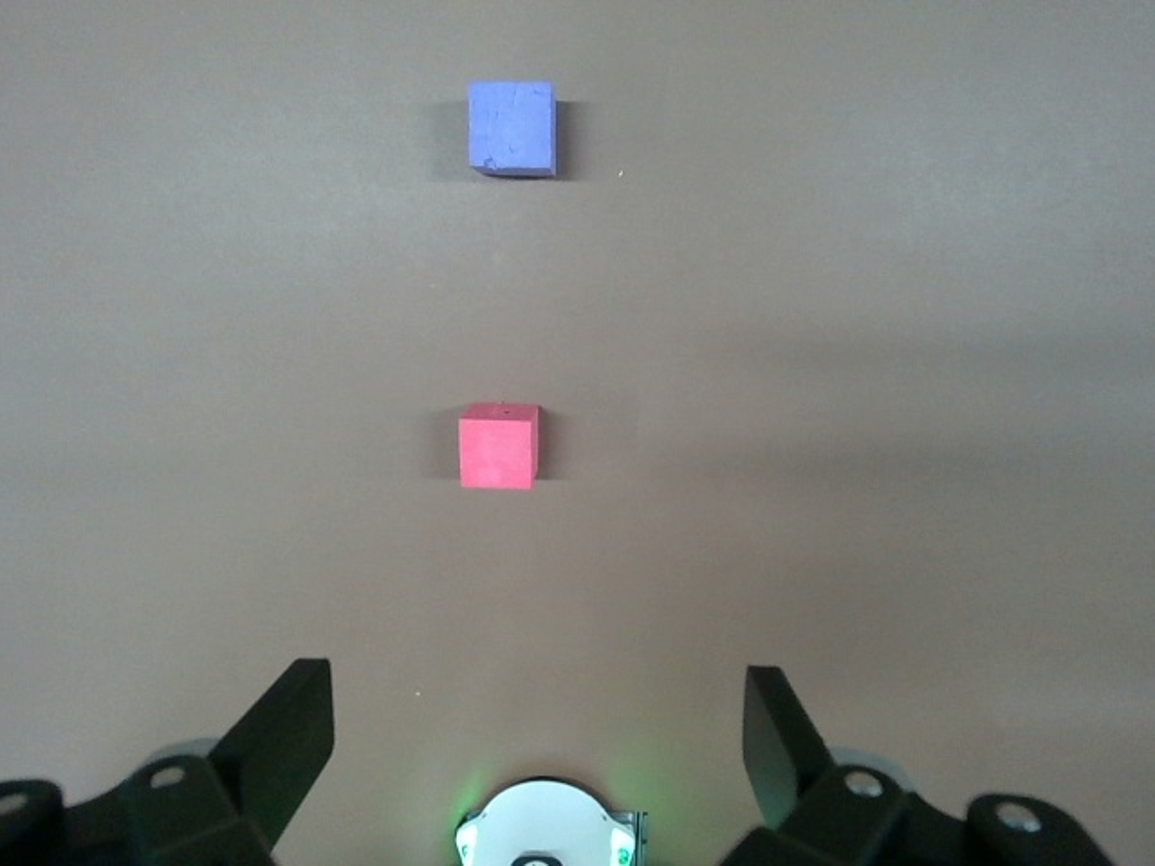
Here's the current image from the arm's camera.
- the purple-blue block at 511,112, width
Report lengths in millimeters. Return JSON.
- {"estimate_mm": 62}
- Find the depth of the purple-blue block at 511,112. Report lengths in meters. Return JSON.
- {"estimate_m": 0.508}
